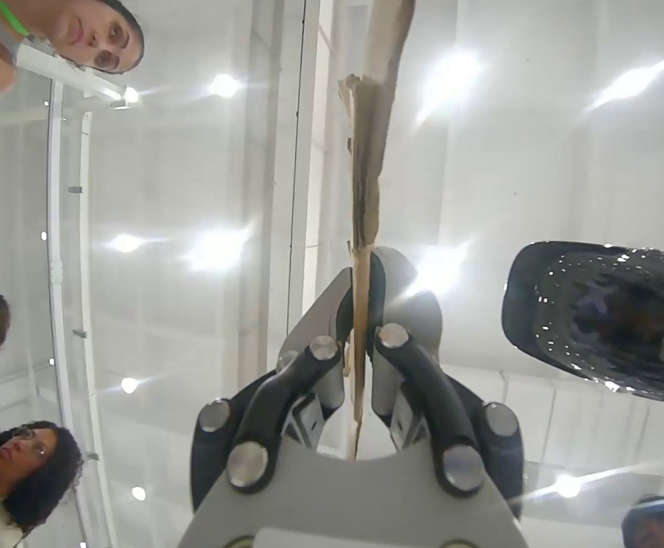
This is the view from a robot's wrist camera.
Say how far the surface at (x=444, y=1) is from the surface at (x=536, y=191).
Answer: Around 7.6 ft.
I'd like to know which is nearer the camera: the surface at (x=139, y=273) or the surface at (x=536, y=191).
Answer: The surface at (x=536, y=191).
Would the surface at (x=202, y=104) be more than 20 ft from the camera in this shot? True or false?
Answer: False.
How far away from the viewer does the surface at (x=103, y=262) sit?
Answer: Around 13.2 ft.
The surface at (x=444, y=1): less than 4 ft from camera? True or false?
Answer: False.
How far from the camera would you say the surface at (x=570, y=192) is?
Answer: Around 9.4 ft.
